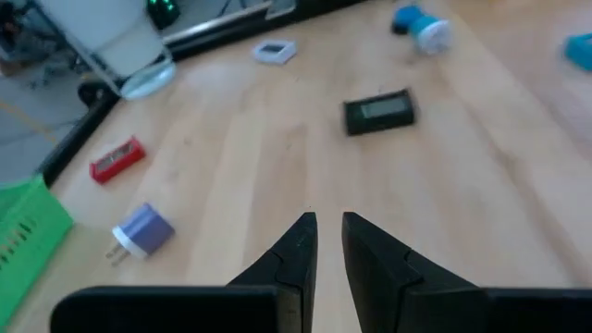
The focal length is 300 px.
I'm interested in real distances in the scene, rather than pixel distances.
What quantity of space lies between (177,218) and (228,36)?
37.7cm

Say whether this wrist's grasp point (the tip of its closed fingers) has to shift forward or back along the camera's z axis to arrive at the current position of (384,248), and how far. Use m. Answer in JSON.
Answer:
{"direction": "back", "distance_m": 0.034}

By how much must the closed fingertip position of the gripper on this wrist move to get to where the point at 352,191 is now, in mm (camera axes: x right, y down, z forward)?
(32, -2, 120)

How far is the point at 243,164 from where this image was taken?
0.960 ft

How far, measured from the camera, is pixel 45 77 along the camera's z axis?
4.23 m

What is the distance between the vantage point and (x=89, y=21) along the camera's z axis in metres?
0.41

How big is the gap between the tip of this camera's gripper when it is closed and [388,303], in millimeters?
47

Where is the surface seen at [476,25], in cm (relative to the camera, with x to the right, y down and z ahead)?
(19.8, -16.0, 32.9)

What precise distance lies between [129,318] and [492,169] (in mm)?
228

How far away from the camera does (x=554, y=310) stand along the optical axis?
35 mm

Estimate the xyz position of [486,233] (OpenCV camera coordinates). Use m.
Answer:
(0.112, 0.038, 0.177)

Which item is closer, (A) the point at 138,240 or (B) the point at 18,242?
(A) the point at 138,240

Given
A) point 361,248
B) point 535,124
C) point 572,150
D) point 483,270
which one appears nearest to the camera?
point 361,248

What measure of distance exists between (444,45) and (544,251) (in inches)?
9.06

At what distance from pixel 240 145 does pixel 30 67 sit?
5.32 m

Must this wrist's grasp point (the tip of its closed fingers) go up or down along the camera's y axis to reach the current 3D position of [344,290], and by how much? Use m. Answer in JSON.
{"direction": "down", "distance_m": 0.054}

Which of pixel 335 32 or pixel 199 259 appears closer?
pixel 199 259

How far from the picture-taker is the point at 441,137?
0.24 meters

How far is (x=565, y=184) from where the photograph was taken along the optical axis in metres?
0.18

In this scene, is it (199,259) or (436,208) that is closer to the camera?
(436,208)

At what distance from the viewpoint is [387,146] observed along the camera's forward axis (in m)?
0.25

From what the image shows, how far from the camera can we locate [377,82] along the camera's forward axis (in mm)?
314

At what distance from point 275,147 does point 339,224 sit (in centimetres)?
11.5

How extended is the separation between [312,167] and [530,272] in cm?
16.2

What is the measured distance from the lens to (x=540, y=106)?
0.23 m

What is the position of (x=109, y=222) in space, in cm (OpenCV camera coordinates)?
(-18.9, 5.3, 29.8)

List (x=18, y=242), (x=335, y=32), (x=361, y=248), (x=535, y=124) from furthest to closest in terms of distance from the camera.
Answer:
1. (x=335, y=32)
2. (x=18, y=242)
3. (x=535, y=124)
4. (x=361, y=248)
